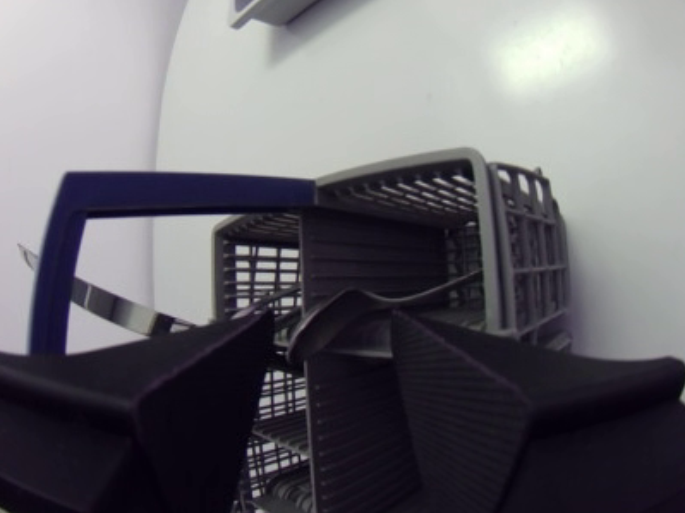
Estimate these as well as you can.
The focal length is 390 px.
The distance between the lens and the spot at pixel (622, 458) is 3.5 cm.
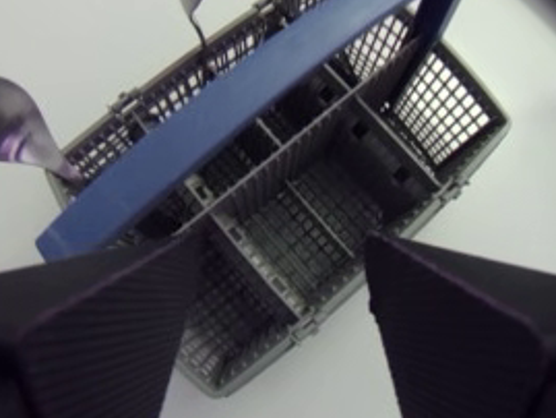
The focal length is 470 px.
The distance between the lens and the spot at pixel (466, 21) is 38.4 cm.
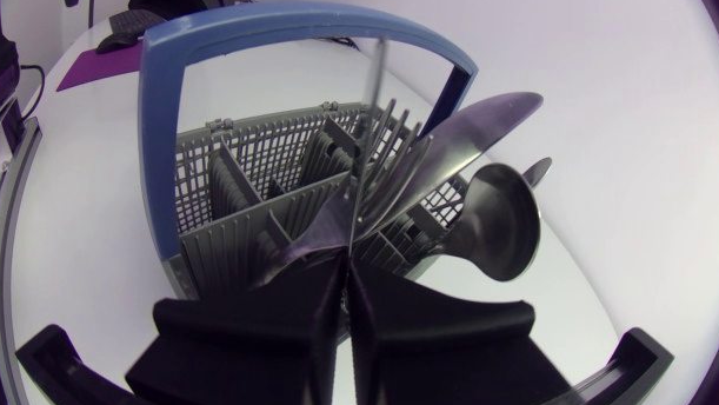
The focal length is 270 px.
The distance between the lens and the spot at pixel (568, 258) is 46.1 cm.
